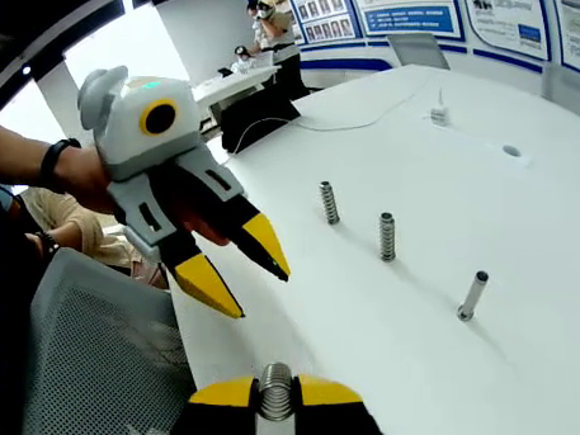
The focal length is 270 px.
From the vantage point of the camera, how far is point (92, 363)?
181mm

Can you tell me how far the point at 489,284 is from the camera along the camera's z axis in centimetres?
20.7

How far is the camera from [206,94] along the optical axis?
1935 mm

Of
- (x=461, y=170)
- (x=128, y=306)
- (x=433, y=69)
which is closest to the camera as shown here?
(x=128, y=306)

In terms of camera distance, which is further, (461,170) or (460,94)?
(460,94)

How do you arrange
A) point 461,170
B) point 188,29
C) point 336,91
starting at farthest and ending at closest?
point 188,29
point 336,91
point 461,170

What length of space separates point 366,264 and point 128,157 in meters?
0.243

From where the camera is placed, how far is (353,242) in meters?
0.304

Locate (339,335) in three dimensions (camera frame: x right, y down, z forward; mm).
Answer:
(46, 105, 221)

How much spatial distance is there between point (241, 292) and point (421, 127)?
47.2 centimetres

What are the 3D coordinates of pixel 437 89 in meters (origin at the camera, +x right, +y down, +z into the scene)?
(0.450, -0.407, 0.664)

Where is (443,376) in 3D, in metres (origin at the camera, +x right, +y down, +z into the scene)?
(0.128, 0.123, 0.162)

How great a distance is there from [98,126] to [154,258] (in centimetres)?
10.2

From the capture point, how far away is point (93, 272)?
248mm

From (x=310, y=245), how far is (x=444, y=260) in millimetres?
159

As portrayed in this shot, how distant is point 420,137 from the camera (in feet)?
1.486

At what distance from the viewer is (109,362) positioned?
20.1 centimetres

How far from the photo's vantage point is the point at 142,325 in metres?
0.276

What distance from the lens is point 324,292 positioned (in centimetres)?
26.3

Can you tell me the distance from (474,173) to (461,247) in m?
0.164

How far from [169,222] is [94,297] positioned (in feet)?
0.617

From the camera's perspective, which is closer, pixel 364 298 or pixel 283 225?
pixel 364 298

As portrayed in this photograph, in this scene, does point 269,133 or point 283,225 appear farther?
point 269,133
